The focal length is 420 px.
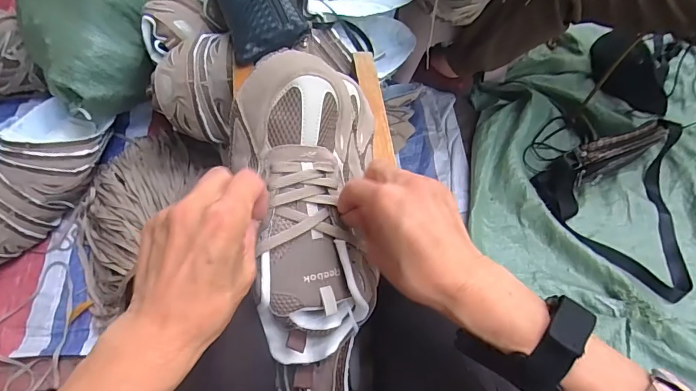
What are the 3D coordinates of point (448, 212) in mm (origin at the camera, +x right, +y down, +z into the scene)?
(69, 11, 288)

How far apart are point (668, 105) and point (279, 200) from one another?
1110 mm

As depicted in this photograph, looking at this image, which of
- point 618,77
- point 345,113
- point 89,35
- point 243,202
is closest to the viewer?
point 243,202

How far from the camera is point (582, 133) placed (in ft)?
3.233

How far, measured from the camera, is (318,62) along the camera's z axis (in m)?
0.344

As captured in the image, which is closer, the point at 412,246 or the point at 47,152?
the point at 412,246

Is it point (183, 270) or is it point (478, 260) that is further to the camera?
point (478, 260)

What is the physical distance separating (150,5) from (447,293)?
760mm

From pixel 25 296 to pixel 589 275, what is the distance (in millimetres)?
1088

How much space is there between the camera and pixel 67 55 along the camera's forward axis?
0.807 meters

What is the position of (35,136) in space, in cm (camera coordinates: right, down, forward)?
(-64.1, -12.1, 86.5)

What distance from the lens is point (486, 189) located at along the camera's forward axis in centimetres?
90.6

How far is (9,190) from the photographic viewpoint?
0.760 meters

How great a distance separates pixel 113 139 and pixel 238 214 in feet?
2.759

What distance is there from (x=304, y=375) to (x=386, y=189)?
0.661 ft

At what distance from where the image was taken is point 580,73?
41.88 inches

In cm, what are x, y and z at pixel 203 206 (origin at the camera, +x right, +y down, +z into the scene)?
(-8.5, 0.7, 24.8)

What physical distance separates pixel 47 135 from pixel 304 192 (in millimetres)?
818

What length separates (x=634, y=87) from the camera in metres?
1.053

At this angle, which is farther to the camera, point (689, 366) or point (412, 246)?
point (689, 366)

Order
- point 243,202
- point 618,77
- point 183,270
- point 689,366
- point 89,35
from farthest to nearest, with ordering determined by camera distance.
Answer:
point 618,77 → point 89,35 → point 689,366 → point 243,202 → point 183,270

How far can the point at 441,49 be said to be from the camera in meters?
0.979

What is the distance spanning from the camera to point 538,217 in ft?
2.833
